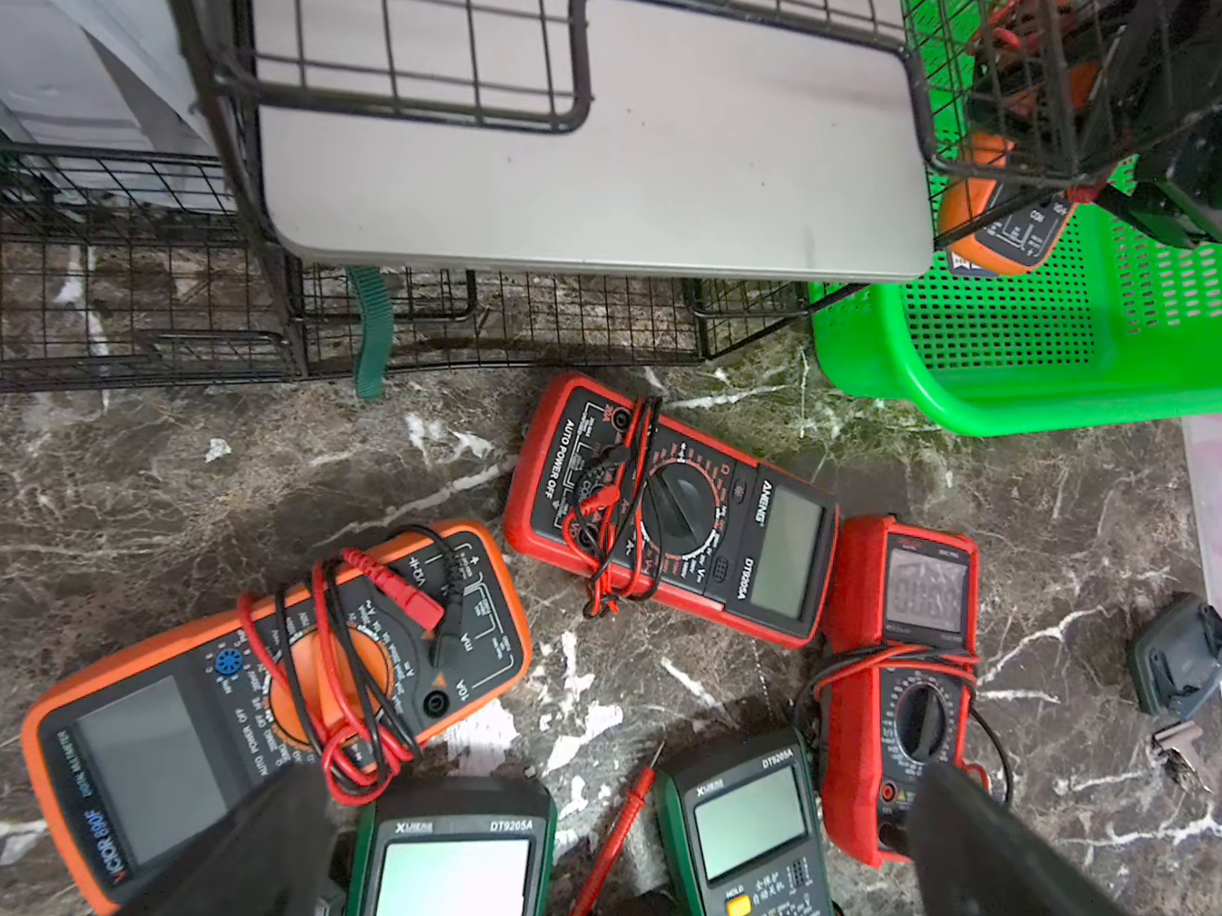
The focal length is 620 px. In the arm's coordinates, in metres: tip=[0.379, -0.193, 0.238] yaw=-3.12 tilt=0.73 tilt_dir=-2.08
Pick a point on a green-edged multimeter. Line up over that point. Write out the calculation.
Green-edged multimeter: pixel (452, 859)
Spot straight below the gripper: (443, 642)
Offset right in the picture ≈ 0.011 m
Offset up in the picture ≈ -0.090 m
Picture right, in the arm's axes = (cos(yaw), sin(yaw)) = (cos(-3.12), sin(-3.12)) = (-1.000, -0.022)
Picture up, in the arm's axes = (-sin(yaw), cos(yaw)) = (0.022, -1.000)
Move = offset right × picture right + offset up × picture up = 0.011 × (-1.000, -0.022) + (-0.090) × (0.022, -1.000) = (-0.013, 0.090) m
New position = tip + move = (0.379, -0.193) + (-0.013, 0.090) = (0.366, -0.103) m
Length of the move = √((-0.013)² + 0.090²) = 0.091 m
Already lined up (within 0.02 m)? 0.091 ≥ 0.02, so no
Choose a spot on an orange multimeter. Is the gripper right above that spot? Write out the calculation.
Orange multimeter: pixel (171, 726)
Spot straight below the gripper: (443, 642)
Offset right in the picture ≈ -0.093 m
Offset up in the picture ≈ -0.024 m
Picture right, in the arm's axes = (cos(yaw), sin(yaw)) = (cos(-3.12), sin(-3.12)) = (-1.000, -0.022)
Picture up, in the arm's axes = (-sin(yaw), cos(yaw)) = (0.022, -1.000)
Move = offset right × picture right + offset up × picture up = -0.093 × (-1.000, -0.022) + (-0.024) × (0.022, -1.000) = (0.092, 0.026) m
New position = tip + move = (0.379, -0.193) + (0.092, 0.026) = (0.471, -0.167) m
Length of the move = √(0.092² + 0.026²) = 0.096 m
Lined up (within 0.02 m)? 0.096 ≥ 0.02, so no
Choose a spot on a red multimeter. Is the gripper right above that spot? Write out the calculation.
Red multimeter: pixel (630, 489)
Spot straight below the gripper: (443, 642)
Offset right in the picture ≈ 0.088 m
Offset up in the picture ≈ 0.062 m
Picture right, in the arm's axes = (cos(yaw), sin(yaw)) = (cos(-3.12), sin(-3.12)) = (-1.000, -0.022)
Picture up, in the arm's axes = (-sin(yaw), cos(yaw)) = (0.022, -1.000)
Move = offset right × picture right + offset up × picture up = 0.088 × (-1.000, -0.022) + 0.062 × (0.022, -1.000) = (-0.087, -0.064) m
New position = tip + move = (0.379, -0.193) + (-0.087, -0.064) = (0.292, -0.257) m
Length of the move = √((-0.087)² + (-0.064)²) = 0.108 m
Lined up (within 0.02 m)? 0.108 ≥ 0.02, so no
